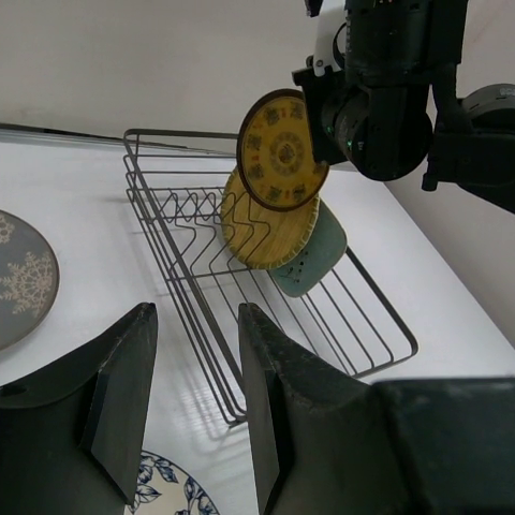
> Considering only straight-line distance, is the pale green plate at <311, 255> within 20 centimeters of the gripper's fingertips?
no
> to avoid bumping into the yellow round plate at <268, 231>, should the gripper go left or right?
left
